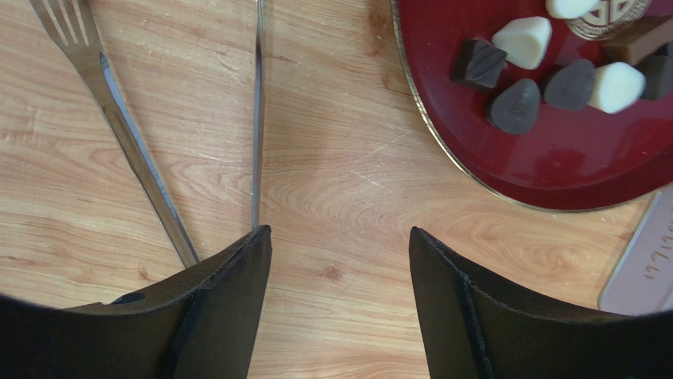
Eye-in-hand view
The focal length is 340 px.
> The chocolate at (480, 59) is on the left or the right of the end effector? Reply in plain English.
For alignment with the chocolate at (480, 59), the direction of travel is right.
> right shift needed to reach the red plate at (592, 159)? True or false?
True.
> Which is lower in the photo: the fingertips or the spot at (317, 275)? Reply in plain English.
The spot at (317, 275) is lower in the photo.
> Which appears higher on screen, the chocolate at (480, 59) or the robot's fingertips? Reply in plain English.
In the shot, the chocolate at (480, 59) appears higher than the robot's fingertips.
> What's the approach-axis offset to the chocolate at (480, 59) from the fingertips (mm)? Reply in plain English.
The remaining forward travel before the fingers are even with the chocolate at (480, 59) is 112 millimetres.
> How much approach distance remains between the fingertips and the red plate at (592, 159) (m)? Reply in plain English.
For the fingertips to be even with the red plate at (592, 159), the arm must advance 0.106 metres.
